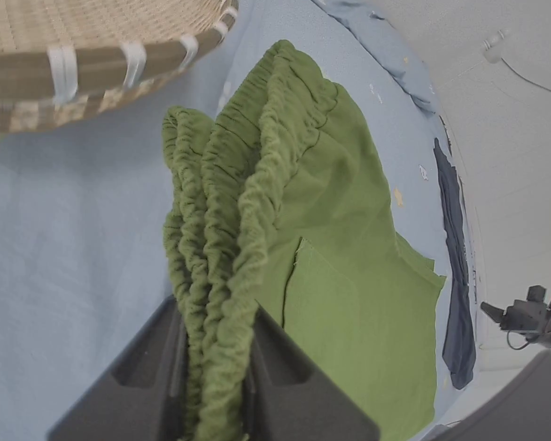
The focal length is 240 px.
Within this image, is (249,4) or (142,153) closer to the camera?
(142,153)

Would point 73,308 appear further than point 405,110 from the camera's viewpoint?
No

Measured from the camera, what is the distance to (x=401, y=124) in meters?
0.558

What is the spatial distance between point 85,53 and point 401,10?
193.9cm

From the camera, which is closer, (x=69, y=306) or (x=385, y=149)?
(x=69, y=306)

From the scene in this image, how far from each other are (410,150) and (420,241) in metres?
0.225

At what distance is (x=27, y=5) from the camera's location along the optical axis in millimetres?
77

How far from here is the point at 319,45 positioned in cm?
37.3

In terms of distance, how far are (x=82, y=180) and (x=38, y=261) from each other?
0.174 ft

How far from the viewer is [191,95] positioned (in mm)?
168

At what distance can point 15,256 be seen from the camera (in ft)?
0.267

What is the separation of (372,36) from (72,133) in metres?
0.779

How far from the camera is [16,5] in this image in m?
0.068

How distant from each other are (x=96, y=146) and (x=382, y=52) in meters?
0.798

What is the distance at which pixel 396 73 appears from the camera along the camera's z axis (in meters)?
0.675

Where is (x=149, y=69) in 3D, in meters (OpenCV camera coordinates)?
(-0.048, -0.060, 0.075)

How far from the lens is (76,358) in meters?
0.097

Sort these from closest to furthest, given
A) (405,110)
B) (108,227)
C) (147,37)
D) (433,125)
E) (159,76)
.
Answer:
(159,76) → (108,227) → (147,37) → (405,110) → (433,125)

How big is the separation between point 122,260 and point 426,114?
107.0cm

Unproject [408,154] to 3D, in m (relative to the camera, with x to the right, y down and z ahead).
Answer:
(0.304, -0.133, 0.523)

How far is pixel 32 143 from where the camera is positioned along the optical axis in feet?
0.295

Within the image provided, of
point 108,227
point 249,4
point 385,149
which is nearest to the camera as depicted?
point 108,227

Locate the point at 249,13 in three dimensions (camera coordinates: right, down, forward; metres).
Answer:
(-0.020, -0.280, 0.259)
